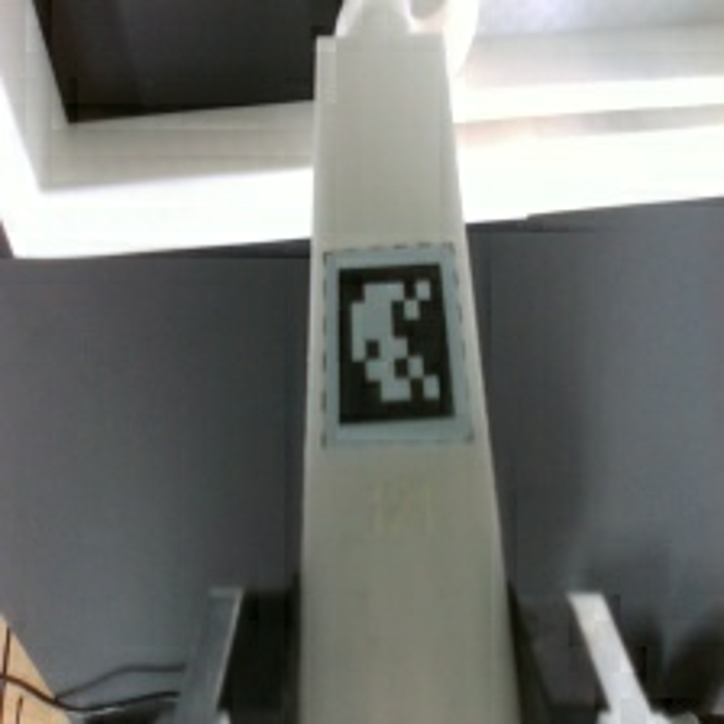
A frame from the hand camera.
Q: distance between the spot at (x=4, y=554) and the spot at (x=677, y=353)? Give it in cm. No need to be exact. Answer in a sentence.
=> The distance from the spot at (x=4, y=554) to the spot at (x=677, y=353) is 45 cm.
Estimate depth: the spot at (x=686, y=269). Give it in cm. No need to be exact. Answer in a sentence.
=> In camera coordinates, the spot at (x=686, y=269) has a depth of 27 cm.
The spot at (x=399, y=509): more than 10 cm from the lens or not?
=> no
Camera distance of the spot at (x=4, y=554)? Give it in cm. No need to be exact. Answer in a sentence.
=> The z-distance from the camera to the spot at (x=4, y=554) is 36 cm.
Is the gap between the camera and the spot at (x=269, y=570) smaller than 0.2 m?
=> no
